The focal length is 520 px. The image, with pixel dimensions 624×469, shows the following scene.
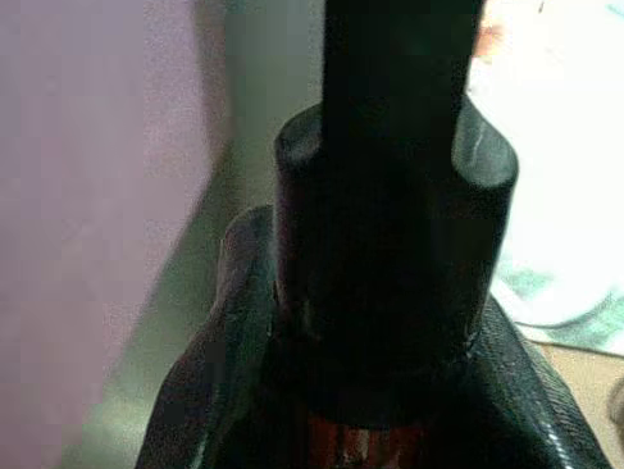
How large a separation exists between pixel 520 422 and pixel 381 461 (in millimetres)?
21

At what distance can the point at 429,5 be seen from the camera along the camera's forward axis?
57 mm

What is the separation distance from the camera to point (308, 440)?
6.9 centimetres

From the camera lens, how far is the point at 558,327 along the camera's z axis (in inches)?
42.72

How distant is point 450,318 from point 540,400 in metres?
0.014

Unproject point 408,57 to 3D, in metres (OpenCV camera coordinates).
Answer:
(0.011, -0.020, 0.059)

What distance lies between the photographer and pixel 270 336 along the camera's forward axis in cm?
6.4

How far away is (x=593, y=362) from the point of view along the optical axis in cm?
102.7

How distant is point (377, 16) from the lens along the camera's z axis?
2.29 inches

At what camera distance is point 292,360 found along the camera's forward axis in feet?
0.208

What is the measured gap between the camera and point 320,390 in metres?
0.063

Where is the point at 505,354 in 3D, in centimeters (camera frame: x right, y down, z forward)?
(2.4, 1.5, 6.4)

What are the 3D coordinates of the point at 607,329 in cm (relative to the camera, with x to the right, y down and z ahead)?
(62.0, 20.0, 108.8)

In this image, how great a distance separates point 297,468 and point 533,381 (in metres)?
0.034

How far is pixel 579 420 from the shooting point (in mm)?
63

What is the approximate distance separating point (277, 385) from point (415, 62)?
0.041m

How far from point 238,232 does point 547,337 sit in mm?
1112
